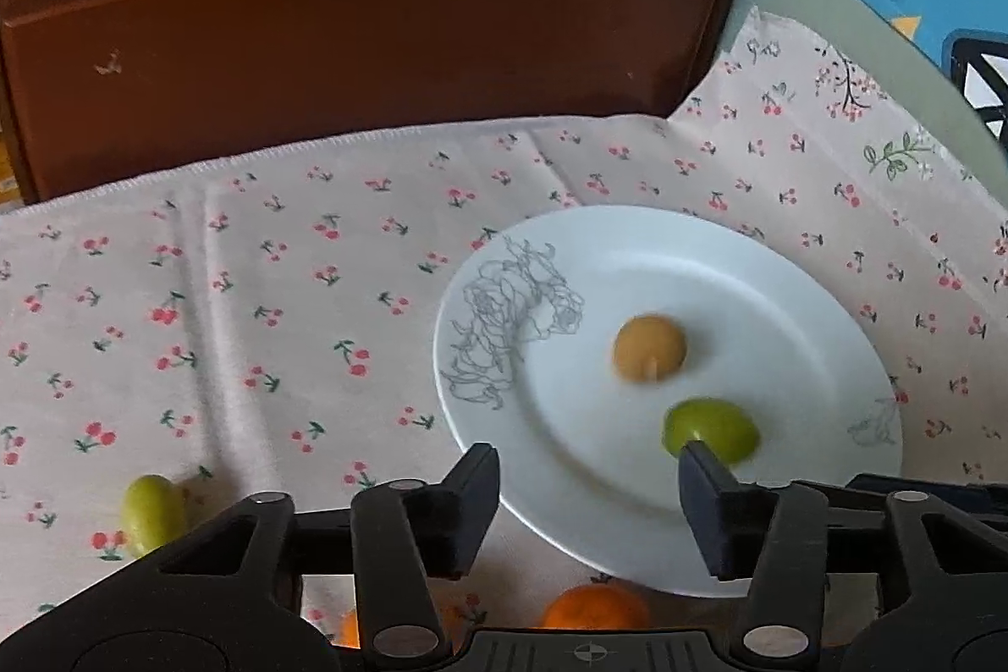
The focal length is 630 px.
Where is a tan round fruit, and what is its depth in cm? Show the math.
Pixel: (650, 347)
Edge pixels: (611, 349), (686, 349)
Size in pixels = 686 - 611 = 75 px
Actual size ≈ 3.2 cm
Distance from the camera = focal length × actual size / size in pixels = 630 × 3.2 / 75 = 26.9 cm
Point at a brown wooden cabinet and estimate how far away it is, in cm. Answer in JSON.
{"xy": [354, 8], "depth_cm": 28.5}
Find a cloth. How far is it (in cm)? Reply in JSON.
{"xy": [168, 312], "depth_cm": 22.9}
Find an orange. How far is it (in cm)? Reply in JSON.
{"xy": [594, 605], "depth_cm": 16.9}
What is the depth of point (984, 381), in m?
0.300
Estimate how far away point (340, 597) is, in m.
0.173
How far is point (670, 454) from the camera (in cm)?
23.9
